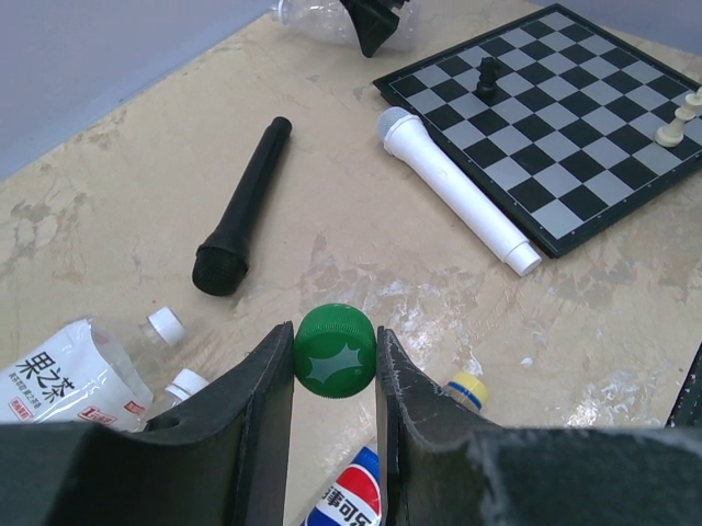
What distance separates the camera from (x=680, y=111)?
1.405 feet

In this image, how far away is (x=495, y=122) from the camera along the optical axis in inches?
19.15

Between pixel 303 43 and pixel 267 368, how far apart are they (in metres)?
0.63

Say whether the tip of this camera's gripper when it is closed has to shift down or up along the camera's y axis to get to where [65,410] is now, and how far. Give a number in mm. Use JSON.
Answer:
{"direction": "down", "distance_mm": 72}

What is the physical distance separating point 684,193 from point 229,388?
1.718 feet

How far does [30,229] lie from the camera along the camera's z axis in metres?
0.47

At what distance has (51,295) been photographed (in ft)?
1.38

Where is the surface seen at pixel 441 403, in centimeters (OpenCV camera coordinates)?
(1.6, 2.7, 8.3)

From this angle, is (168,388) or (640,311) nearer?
(168,388)

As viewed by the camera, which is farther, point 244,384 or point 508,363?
point 508,363

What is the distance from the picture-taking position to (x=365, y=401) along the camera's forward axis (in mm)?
350

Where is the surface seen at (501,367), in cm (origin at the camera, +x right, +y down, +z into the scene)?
(12.1, 8.5, 35.9)

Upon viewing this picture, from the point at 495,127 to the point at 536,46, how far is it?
0.574ft

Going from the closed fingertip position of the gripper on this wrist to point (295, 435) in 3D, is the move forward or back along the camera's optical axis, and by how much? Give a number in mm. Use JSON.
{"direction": "forward", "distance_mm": 191}

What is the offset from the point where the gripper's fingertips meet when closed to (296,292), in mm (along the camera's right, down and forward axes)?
(-50, 0, 259)

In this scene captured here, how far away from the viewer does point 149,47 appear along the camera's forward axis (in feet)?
1.96

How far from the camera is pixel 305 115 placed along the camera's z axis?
0.54 meters

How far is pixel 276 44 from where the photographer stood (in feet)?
2.07

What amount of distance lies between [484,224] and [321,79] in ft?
1.06

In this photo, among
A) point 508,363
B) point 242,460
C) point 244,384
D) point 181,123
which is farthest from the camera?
point 181,123

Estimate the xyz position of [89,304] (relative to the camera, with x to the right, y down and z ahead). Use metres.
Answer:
(-0.261, 0.037, 0.412)

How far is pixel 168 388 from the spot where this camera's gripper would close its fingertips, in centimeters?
23.8

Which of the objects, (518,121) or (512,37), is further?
(512,37)

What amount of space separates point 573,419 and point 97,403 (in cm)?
35.3

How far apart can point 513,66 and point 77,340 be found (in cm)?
55.9

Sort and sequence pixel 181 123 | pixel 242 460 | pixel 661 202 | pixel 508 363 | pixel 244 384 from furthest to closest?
1. pixel 181 123
2. pixel 661 202
3. pixel 508 363
4. pixel 244 384
5. pixel 242 460

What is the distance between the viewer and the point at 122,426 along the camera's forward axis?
311 millimetres
